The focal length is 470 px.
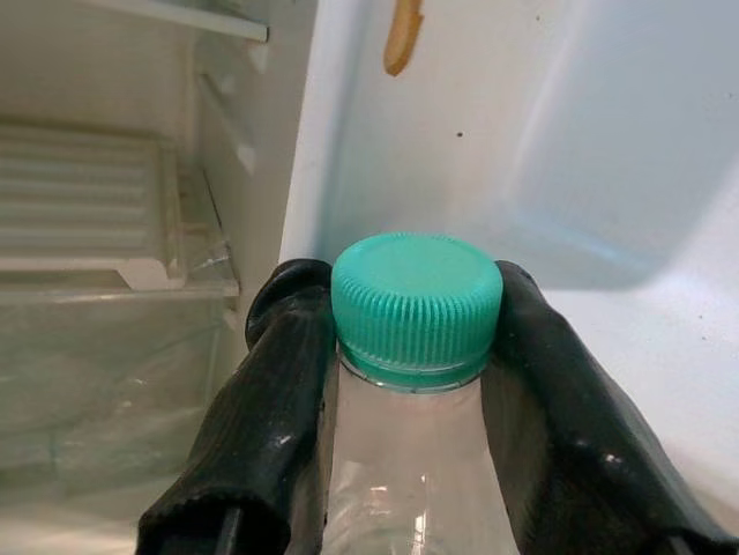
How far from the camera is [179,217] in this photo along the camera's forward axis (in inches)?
14.36

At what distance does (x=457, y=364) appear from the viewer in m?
0.077

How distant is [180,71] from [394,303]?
502mm

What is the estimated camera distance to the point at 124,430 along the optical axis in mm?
417

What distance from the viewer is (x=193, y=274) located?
0.346m

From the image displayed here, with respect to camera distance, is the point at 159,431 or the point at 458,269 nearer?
the point at 458,269

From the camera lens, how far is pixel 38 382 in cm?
35.6

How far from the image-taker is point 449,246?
92 millimetres

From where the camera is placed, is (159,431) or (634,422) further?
(159,431)

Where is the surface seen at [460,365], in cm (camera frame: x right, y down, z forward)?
(1.6, 1.5, 7.7)

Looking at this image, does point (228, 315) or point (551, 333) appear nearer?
point (551, 333)

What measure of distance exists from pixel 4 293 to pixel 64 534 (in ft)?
0.725

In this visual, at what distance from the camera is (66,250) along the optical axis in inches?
11.90

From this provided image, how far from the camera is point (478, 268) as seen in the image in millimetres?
84

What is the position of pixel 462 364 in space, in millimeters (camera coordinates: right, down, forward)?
(16, 15, 78)

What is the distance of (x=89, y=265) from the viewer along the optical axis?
1.017 ft

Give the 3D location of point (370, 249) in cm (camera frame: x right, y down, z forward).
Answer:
(0.1, -0.5, 9.1)

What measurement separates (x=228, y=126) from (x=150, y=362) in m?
0.204

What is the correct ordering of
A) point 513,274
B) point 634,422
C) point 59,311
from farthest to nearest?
point 59,311, point 513,274, point 634,422

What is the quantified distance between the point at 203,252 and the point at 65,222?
0.092 meters

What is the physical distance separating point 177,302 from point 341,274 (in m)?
0.308

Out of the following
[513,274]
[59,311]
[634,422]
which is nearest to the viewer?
[634,422]

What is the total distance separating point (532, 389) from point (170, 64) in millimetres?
524
